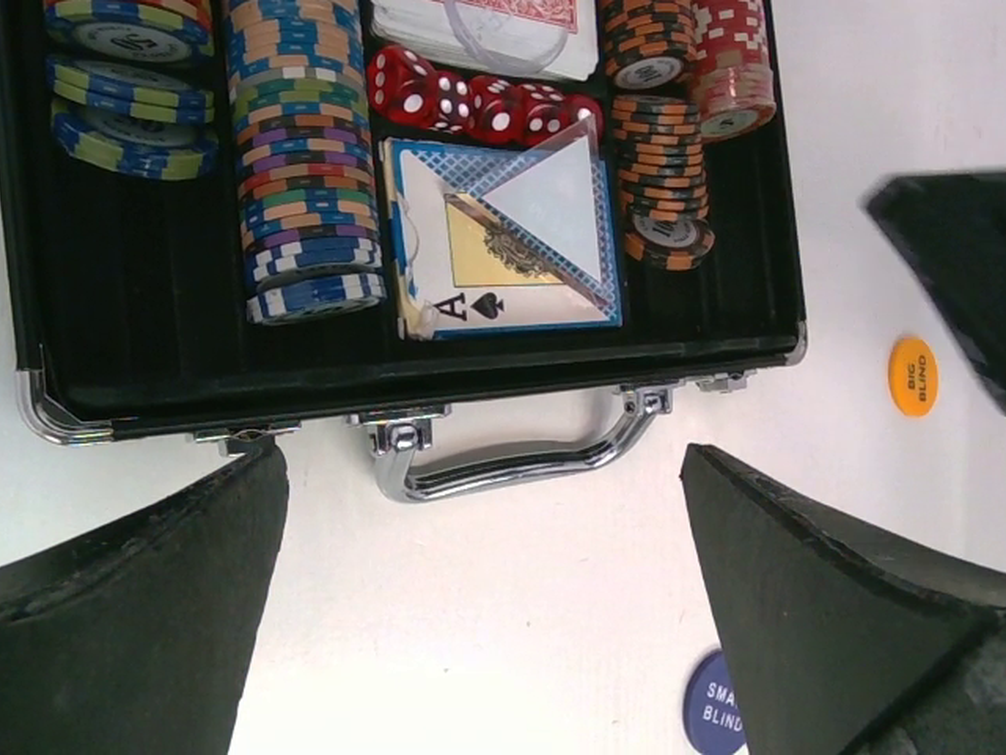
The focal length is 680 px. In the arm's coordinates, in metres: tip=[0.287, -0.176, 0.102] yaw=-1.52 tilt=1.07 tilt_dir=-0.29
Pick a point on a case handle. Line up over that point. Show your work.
Case handle: pixel (481, 471)
Spot straight below the gripper: (342, 454)
Error right in the picture ≈ 0.052 m
Error up in the picture ≈ -0.007 m
Picture right, in the arm's axes = (cos(yaw), sin(yaw)) = (cos(-1.52), sin(-1.52)) = (0.051, -0.999)
Picture up, in the arm's axes = (-sin(yaw), cos(yaw)) = (0.999, 0.051)
Move = error right × picture right + error up × picture up = 0.052 × (0.051, -0.999) + (-0.007) × (0.999, 0.051) = (-0.004, -0.052) m
Target = tip + move = (0.287, -0.176) + (-0.004, -0.052) = (0.283, -0.228) m
Length of the move = √((-0.004)² + (-0.052)²) = 0.052 m
Lined up already (within 0.02 m)? 0.052 ≥ 0.02, so no
